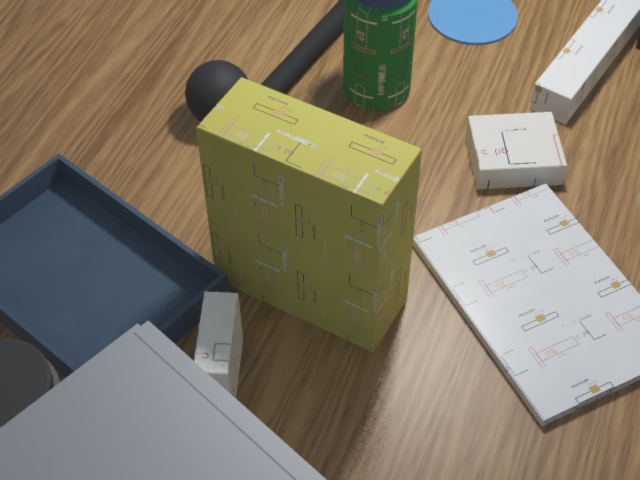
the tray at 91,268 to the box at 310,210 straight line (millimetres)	259
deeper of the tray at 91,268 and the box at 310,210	tray
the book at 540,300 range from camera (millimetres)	961
